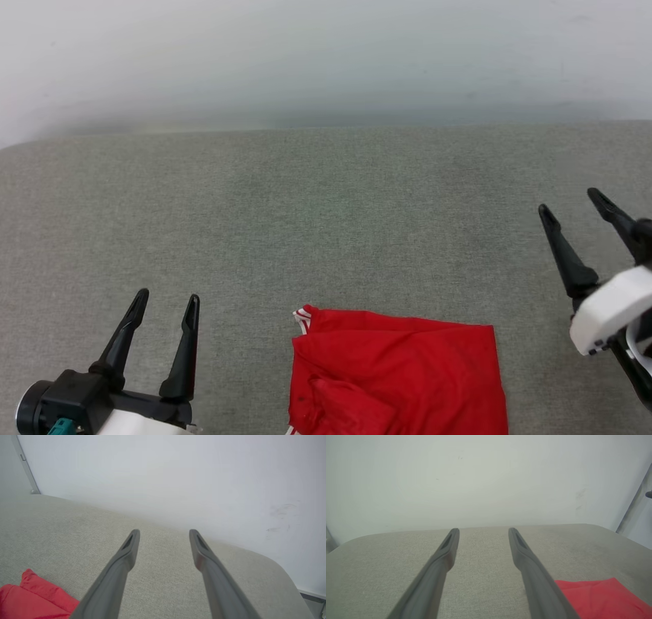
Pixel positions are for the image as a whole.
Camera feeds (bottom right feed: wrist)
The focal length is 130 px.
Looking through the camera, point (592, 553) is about 37 centimeters away.
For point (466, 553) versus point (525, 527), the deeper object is point (525, 527).
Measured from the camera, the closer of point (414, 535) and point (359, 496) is point (414, 535).
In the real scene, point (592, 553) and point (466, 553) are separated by 37 centimeters, point to point.
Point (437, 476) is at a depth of 56 centimeters.
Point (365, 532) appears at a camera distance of 60 centimeters.
